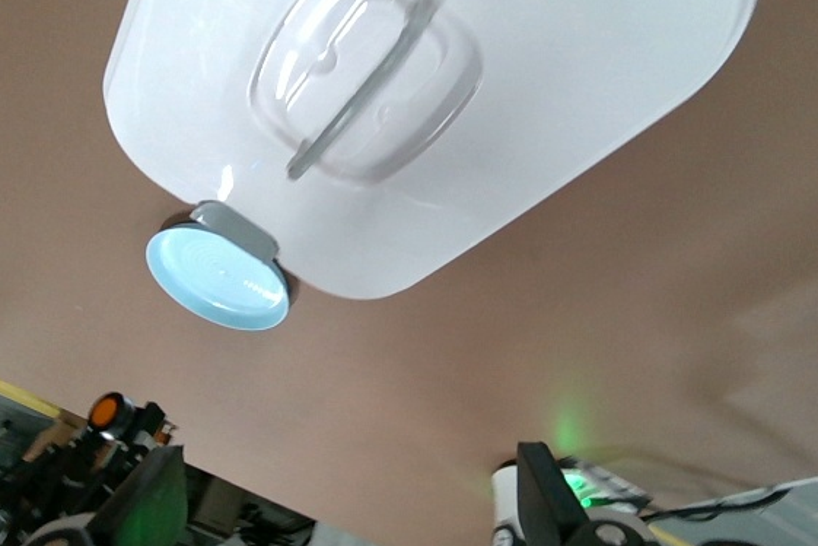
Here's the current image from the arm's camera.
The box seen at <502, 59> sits 19 cm from the gripper's fingertips.
